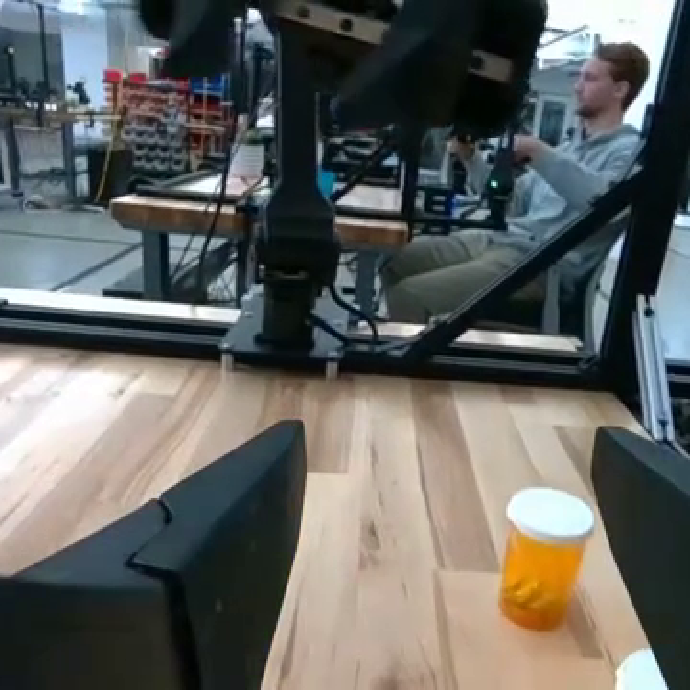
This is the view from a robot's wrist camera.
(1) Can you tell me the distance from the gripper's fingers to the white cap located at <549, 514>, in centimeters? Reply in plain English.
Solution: About 25.0 cm from the white cap located at <549, 514>.
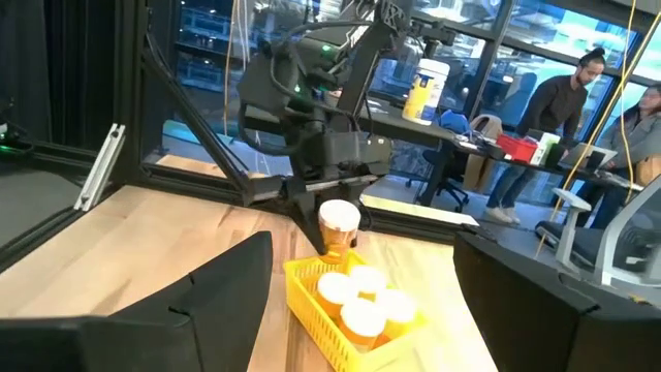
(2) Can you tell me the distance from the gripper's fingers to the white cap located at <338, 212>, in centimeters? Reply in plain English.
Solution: About 27.2 cm from the white cap located at <338, 212>.
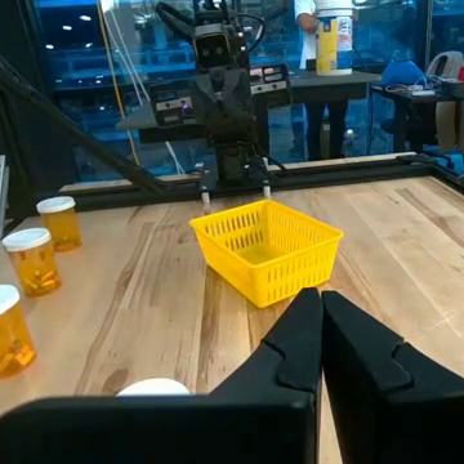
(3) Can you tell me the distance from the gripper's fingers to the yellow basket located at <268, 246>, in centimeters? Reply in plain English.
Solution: About 42.9 cm from the yellow basket located at <268, 246>.
